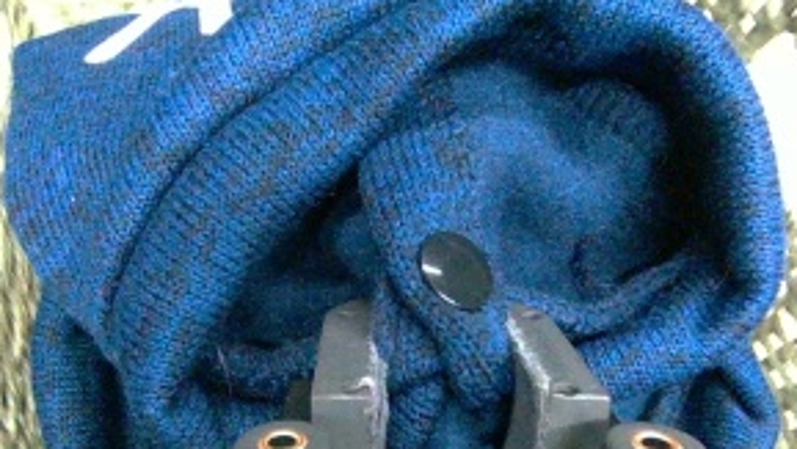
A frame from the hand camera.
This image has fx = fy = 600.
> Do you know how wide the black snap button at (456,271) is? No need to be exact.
Looks like 12 millimetres.
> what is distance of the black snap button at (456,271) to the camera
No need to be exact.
I'd say 86 millimetres.
